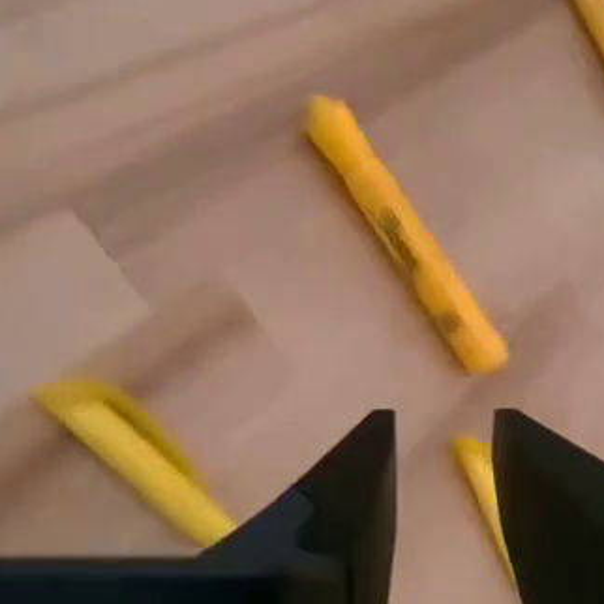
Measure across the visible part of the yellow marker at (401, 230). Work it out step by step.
Physical size ≈ 12.6 cm
Opposite edges: (312, 98), (495, 371)
Size in pixels = √((495 − 312)² + (371 − 98)²) = 329 px
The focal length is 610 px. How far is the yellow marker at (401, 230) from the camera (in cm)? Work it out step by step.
Depth = focal length × physical size / size in pixels = 610 × 12.6 / 329 = 23.4 cm
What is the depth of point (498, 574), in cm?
23.7
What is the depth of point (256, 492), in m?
0.196
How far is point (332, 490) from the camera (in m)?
0.073
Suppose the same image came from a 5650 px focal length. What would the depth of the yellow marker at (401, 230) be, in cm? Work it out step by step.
Depth = focal length × physical size / size in pixels = 5650 × 12.6 / 329 = 216.4 cm
